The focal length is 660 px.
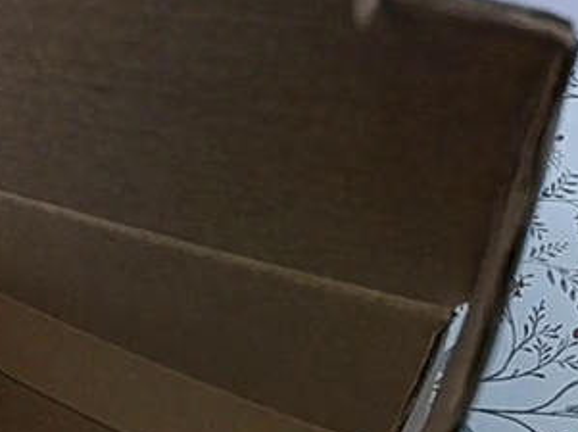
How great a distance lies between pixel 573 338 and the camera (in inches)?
13.23

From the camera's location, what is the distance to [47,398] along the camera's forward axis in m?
0.326

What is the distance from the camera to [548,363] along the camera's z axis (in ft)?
1.075

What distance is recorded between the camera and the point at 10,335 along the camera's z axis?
312 millimetres

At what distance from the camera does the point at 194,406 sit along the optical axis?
0.888 feet

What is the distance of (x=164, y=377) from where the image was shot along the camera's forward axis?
268 millimetres

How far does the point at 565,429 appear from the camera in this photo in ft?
0.990

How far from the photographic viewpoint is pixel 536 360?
329 mm
